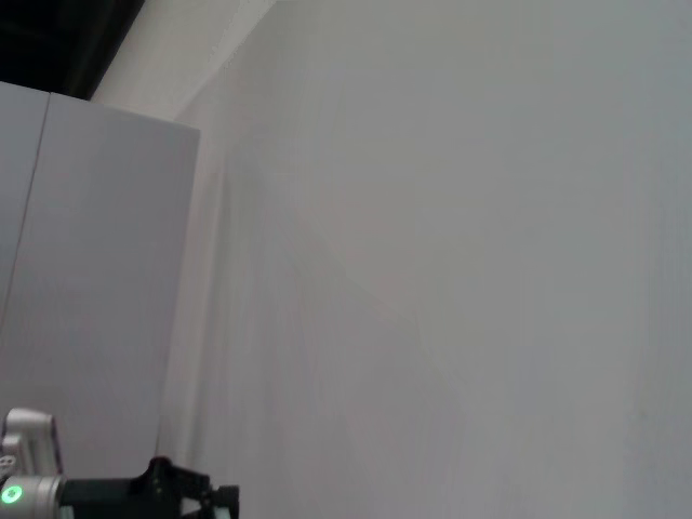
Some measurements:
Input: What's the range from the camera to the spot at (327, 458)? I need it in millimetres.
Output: 1079 millimetres or so.
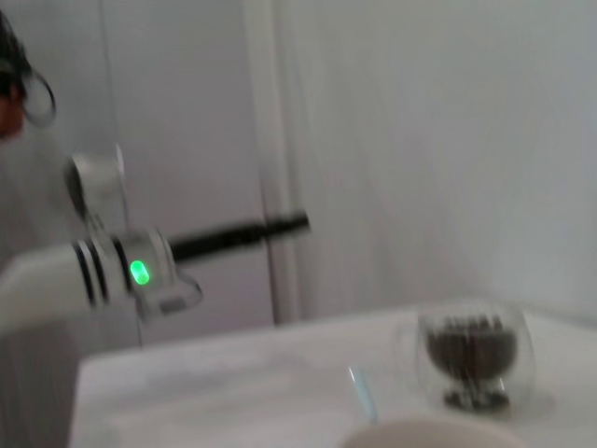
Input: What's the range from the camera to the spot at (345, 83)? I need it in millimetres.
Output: 1225 millimetres or so.
